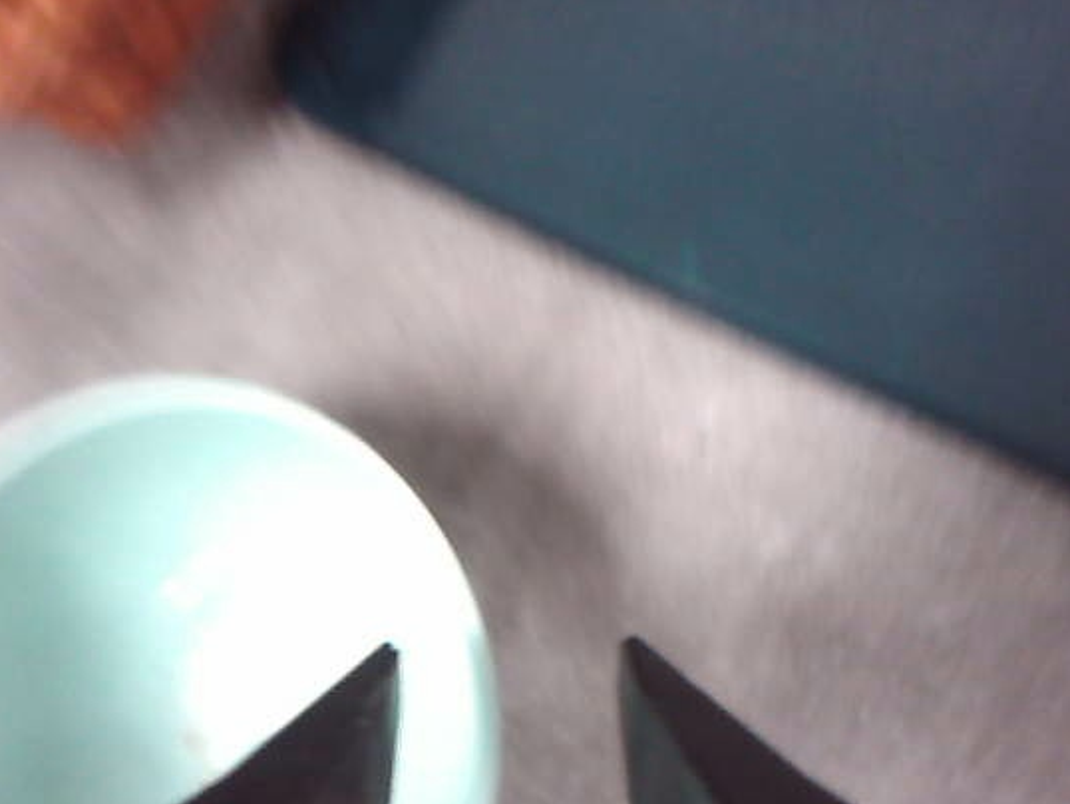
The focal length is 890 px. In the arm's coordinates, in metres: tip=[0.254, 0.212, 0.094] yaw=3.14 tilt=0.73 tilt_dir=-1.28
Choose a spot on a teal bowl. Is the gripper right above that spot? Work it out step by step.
Teal bowl: pixel (112, 655)
Where the gripper would land: (591, 702)
Gap right in the picture ≈ -0.104 m
Gap up in the picture ≈ 0.010 m
Picture right, in the arm's axes = (cos(yaw), sin(yaw)) = (cos(3.14), sin(3.14)) = (-1.000, 0.002)
Picture up, in the arm's axes = (-sin(yaw), cos(yaw)) = (-0.002, -1.000)
Move = gap right · picture right + gap up · picture up = -0.104 · (-1.000, 0.002) + 0.010 · (-0.002, -1.000) = (0.104, -0.010) m
New position = tip + move = (0.254, 0.212) + (0.104, -0.010) = (0.358, 0.202) m
Length of the move = √(0.104² + (-0.010)²) = 0.104 m
Lined up (within 0.02 m)? 0.104 ≥ 0.02, so no
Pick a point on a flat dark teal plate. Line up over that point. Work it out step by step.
Flat dark teal plate: pixel (810, 198)
Where the gripper would land: (591, 702)
Gap right in the picture ≈ 0.054 m
Gap up in the picture ≈ 0.109 m
Picture right, in the arm's axes = (cos(yaw), sin(yaw)) = (cos(3.14), sin(3.14)) = (-1.000, 0.002)
Picture up, in the arm's axes = (-sin(yaw), cos(yaw)) = (-0.002, -1.000)
Move = gap right · picture right + gap up · picture up = 0.054 · (-1.000, 0.002) + 0.109 · (-0.002, -1.000) = (-0.054, -0.109) m
New position = tip + move = (0.254, 0.212) + (-0.054, -0.109) = (0.200, 0.103) m
Length of the move = √((-0.054)² + (-0.109)²) = 0.122 m
Lined up before moving (within 0.02 m)? 0.122 ≥ 0.02, so no
